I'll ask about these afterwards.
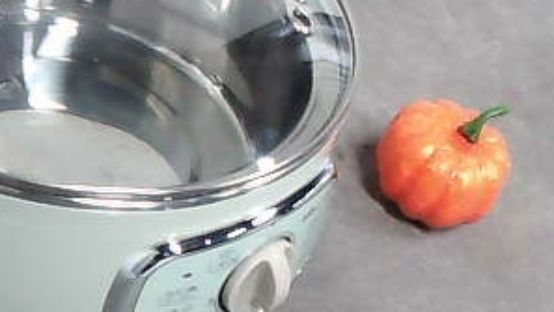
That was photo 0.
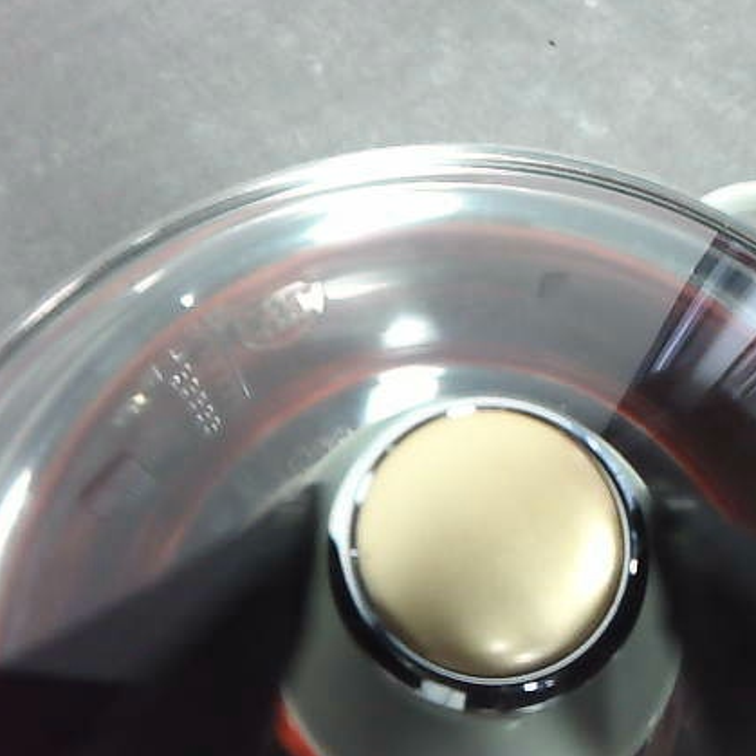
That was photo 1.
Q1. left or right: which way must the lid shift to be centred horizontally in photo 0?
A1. right

